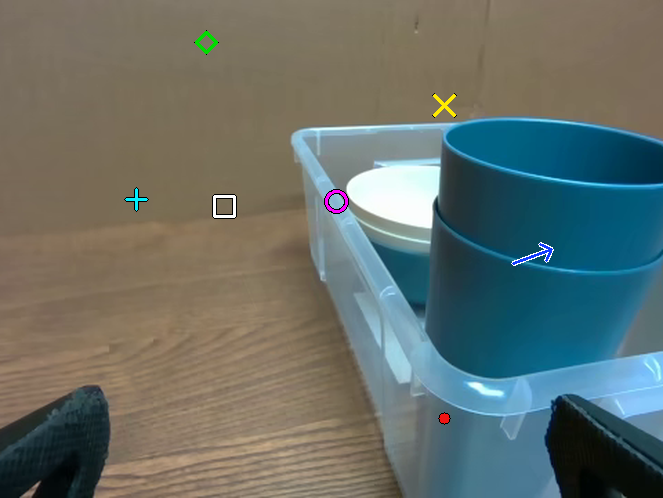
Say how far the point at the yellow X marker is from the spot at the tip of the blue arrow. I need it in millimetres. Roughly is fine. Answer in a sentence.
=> The point at the yellow X marker and the spot at the tip of the blue arrow are 518 mm apart.
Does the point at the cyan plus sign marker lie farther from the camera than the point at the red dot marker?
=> yes
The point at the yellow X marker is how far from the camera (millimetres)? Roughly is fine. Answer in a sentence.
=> The point at the yellow X marker lies at roughly 619 mm from the camera.
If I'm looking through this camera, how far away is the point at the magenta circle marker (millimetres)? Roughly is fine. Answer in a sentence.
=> The point at the magenta circle marker sits 309 mm from the camera.
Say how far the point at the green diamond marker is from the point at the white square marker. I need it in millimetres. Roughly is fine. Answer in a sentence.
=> Measured point to point, the point at the green diamond marker and the point at the white square marker are 204 mm apart.
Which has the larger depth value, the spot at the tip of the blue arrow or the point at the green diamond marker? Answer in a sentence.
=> From the camera's viewpoint, the farther of the spot at the tip of the blue arrow and the point at the green diamond marker is the point at the green diamond marker.
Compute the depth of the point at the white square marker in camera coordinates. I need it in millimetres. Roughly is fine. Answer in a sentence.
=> Judging by eye, the point at the white square marker is 608 mm from the camera.
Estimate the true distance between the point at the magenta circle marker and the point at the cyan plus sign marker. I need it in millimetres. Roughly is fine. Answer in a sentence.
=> The segment joining the point at the magenta circle marker and the point at the cyan plus sign marker has a length of 369 mm.
